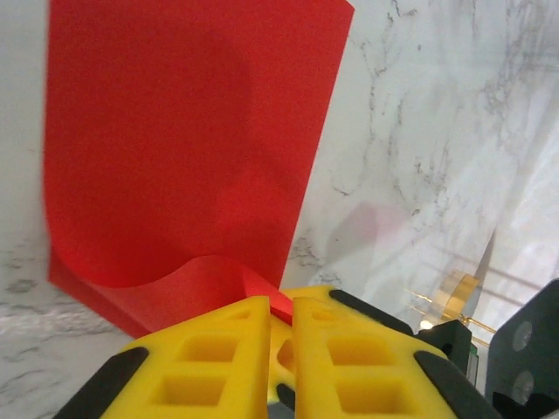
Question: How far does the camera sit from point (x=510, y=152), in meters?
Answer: 0.480m

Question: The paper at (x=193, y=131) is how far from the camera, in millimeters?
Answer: 105mm

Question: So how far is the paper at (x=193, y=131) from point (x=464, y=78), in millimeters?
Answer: 238mm

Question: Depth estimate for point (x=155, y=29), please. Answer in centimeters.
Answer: 8.7cm

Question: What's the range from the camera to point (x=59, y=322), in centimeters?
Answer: 9.4cm

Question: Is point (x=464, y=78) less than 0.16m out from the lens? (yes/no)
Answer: no

